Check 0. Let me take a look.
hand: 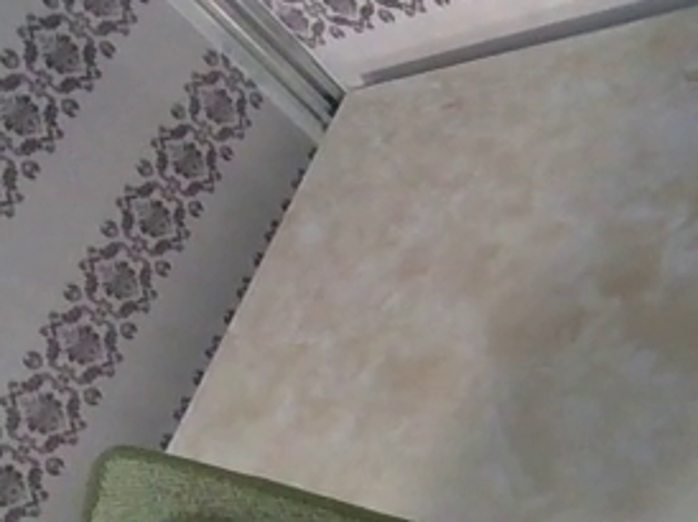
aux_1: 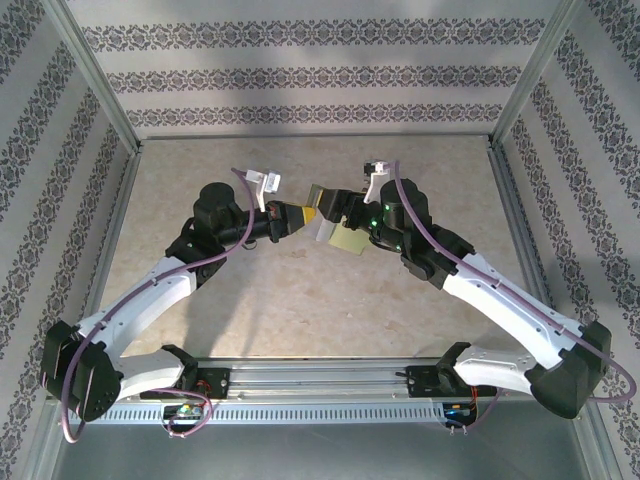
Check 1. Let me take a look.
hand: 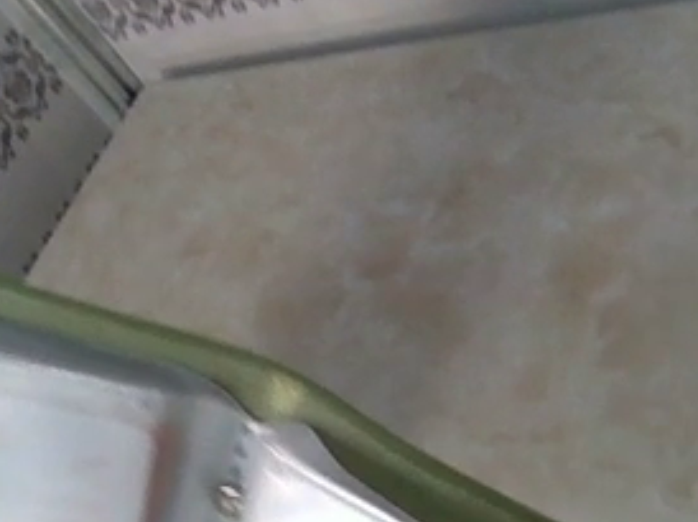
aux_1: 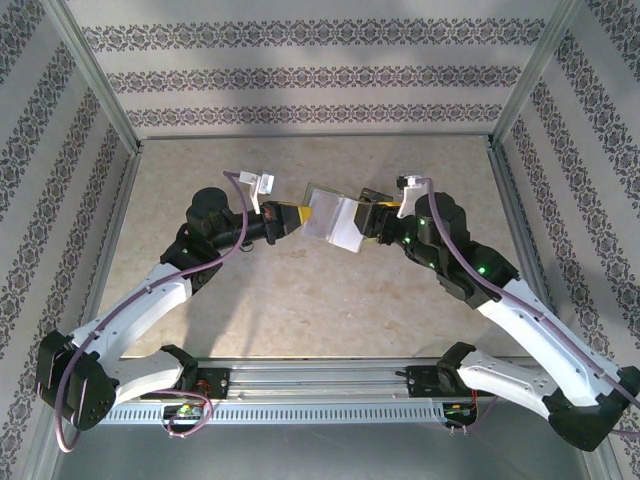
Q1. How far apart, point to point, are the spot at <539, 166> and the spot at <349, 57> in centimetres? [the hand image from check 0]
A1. They're about 28.4cm apart.

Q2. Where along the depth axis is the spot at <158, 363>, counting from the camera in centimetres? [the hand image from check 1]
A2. Looks like 15.2cm.

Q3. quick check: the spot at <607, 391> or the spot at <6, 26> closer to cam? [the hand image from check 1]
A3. The spot at <607, 391> is closer to the camera.

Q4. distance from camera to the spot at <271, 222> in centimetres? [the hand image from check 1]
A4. Looks like 70.1cm.

